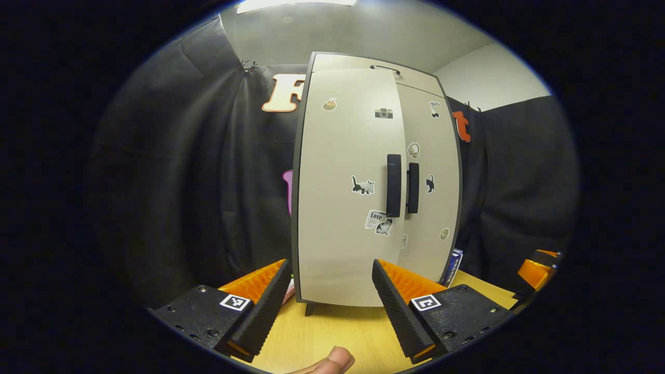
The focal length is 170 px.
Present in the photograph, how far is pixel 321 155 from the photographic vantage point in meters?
0.378

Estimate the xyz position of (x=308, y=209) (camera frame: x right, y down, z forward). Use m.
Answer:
(-0.054, 0.049, 0.382)

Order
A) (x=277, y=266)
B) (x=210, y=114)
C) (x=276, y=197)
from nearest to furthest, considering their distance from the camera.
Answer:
(x=277, y=266) → (x=210, y=114) → (x=276, y=197)

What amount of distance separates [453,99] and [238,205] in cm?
149.4

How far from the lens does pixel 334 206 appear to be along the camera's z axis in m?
0.370

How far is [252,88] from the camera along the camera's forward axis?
0.673 m

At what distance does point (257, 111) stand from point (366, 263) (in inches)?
33.70

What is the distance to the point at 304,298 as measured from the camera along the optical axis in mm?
387

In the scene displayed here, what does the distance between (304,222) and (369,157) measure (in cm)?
22.4

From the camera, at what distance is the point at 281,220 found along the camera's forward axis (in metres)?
0.756

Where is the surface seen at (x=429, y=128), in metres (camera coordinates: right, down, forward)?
(0.298, -0.216, 0.410)

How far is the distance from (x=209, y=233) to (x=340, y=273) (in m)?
0.546

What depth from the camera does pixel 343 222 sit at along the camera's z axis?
364mm

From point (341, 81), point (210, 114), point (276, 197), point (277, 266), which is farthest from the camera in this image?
point (276, 197)

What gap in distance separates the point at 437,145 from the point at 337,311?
2.442 feet

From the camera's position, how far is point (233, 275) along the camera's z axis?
613mm

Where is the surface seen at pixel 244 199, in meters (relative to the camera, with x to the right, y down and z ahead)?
(-0.408, 0.050, 0.705)

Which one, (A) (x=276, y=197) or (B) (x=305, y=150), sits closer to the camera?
(B) (x=305, y=150)

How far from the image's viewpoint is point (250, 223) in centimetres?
71.7

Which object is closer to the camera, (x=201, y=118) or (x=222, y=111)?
(x=201, y=118)

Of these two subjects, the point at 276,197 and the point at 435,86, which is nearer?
the point at 435,86

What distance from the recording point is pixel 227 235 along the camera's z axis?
63.6cm

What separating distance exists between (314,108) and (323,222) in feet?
1.061
